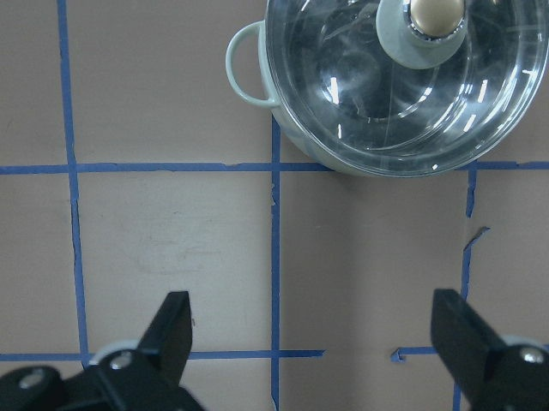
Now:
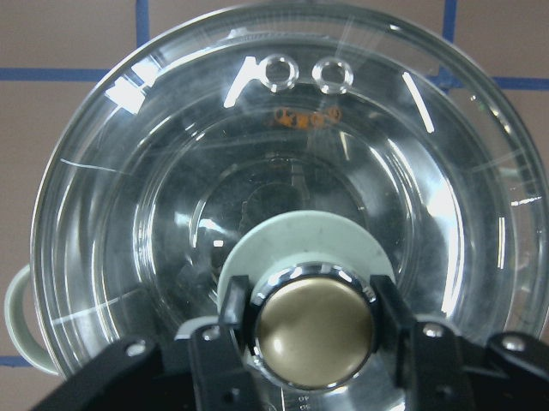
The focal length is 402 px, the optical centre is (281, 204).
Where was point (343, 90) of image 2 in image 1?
out of view
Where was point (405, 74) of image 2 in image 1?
out of view
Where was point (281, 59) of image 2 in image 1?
out of view
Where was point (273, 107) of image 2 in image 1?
out of view
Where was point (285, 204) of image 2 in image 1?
out of view
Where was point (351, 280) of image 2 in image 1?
out of view
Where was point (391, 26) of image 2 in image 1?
out of view
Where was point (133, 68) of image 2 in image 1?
out of view
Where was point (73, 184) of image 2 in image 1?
out of view
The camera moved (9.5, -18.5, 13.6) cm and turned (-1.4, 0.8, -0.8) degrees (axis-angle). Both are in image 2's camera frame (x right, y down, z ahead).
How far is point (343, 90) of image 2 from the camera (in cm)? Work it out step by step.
Match in image 1: out of view, so can't triangulate
Estimated depth: about 18.8 cm
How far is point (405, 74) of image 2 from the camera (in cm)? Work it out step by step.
Match in image 1: out of view, so can't triangulate
Estimated depth: about 18.2 cm
